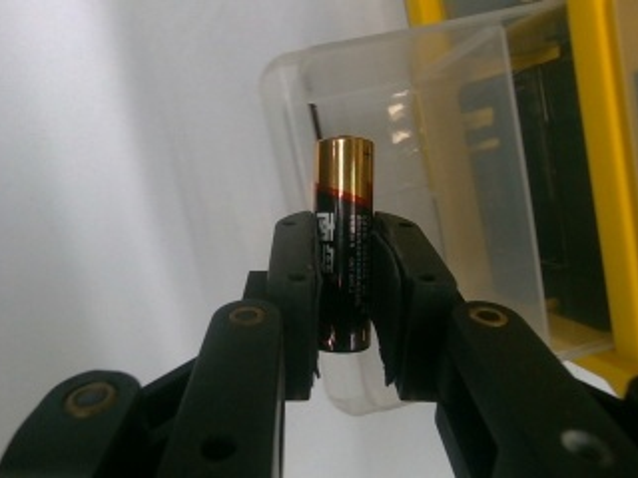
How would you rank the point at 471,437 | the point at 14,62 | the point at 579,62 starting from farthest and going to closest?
the point at 14,62 → the point at 579,62 → the point at 471,437

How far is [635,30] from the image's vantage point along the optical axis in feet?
0.410

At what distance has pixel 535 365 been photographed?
0.201ft

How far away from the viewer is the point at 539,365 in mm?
61

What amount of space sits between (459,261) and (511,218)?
0.222ft

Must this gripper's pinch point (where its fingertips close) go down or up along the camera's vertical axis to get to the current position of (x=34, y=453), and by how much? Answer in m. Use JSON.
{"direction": "down", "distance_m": 0.018}

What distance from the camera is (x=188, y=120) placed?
8.67 inches

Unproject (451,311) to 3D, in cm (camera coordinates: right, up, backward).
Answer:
(2.3, -1.2, -7.4)

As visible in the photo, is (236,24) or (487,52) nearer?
(487,52)

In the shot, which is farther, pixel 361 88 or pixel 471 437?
pixel 361 88

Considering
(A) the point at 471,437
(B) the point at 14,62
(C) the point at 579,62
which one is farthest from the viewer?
(B) the point at 14,62

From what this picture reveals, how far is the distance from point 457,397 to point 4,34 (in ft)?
0.813

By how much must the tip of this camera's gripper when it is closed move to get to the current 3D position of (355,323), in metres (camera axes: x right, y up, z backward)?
(0.002, -0.011, 0.022)

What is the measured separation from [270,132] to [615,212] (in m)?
0.157

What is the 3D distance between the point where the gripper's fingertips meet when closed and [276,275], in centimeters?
3.7

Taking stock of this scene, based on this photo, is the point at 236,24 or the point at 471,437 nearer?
the point at 471,437

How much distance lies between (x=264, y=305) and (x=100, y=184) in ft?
0.589

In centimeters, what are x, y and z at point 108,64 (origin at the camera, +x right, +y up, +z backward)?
(-10.4, 8.6, -21.0)

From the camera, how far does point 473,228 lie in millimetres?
205

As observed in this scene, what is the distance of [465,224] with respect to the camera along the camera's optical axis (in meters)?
0.214

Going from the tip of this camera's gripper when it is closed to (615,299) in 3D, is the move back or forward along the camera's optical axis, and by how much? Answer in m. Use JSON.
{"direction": "forward", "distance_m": 0.030}

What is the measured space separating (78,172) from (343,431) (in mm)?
204

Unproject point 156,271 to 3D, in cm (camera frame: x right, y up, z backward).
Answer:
(-8.6, -1.7, -22.6)

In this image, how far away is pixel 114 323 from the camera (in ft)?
0.738

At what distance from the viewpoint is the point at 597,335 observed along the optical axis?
0.512 feet

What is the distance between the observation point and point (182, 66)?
0.711ft

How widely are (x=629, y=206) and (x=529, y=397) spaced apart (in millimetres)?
107
